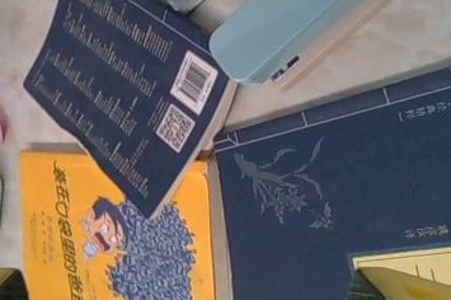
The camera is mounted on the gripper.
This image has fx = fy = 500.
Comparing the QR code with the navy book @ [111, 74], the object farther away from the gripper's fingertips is the navy book.
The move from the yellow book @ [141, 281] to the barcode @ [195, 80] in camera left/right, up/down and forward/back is 4 cm right, 15 cm up and 4 cm back.
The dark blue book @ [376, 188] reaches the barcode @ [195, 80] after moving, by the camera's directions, 10 cm left, 6 cm up and 6 cm forward.
